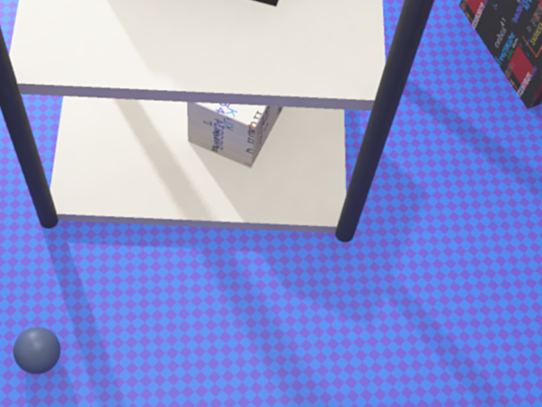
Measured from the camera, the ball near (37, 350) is 77 cm away.
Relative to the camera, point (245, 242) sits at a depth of 87 cm.
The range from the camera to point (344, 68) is 69 cm.
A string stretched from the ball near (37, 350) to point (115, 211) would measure 15 cm.
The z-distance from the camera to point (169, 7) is 71 cm.
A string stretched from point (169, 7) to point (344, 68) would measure 14 cm.
